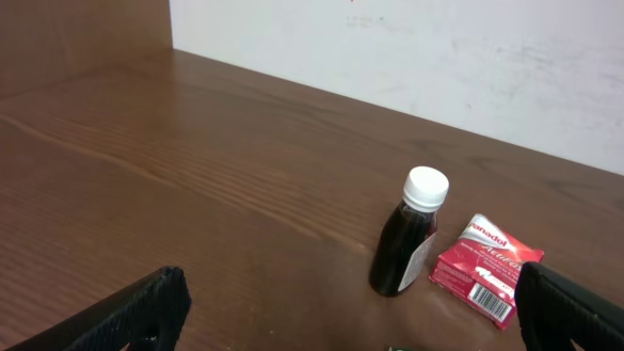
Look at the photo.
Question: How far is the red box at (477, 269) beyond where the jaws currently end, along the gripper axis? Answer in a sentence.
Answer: Along the tool axis, the red box sits beyond the tool tip by 14.7cm.

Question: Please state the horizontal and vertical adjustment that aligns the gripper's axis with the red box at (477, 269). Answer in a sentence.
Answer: The sideways and vertical offset from the gripper's axis to the red box at (477, 269) is 11.2cm right and 13.5cm down.

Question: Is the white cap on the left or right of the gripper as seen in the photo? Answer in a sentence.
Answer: Relative to my fingers, the white cap is on my right.

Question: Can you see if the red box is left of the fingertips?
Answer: No

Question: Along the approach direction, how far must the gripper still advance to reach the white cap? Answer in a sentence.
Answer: The axial distance from the jaws to the white cap is 13.5cm.

